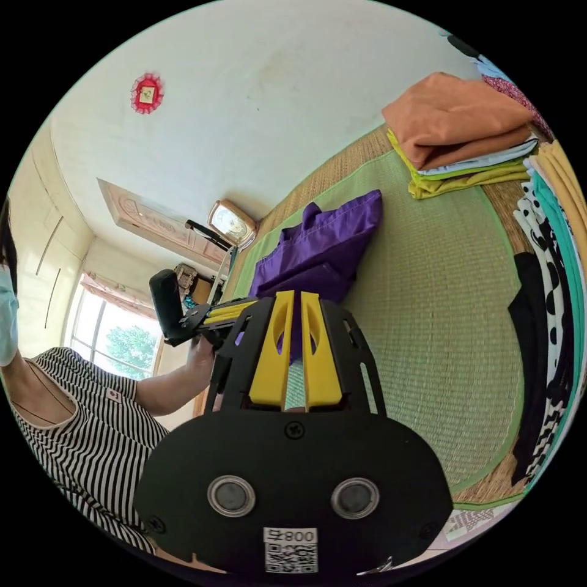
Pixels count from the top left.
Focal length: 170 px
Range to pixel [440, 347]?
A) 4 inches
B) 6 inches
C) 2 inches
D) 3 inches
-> B
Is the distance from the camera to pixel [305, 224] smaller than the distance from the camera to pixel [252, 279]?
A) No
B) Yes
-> B
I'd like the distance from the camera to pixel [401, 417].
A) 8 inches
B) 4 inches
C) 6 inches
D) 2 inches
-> C
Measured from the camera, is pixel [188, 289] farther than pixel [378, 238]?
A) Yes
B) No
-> A
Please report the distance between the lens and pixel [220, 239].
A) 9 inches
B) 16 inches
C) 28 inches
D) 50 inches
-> D
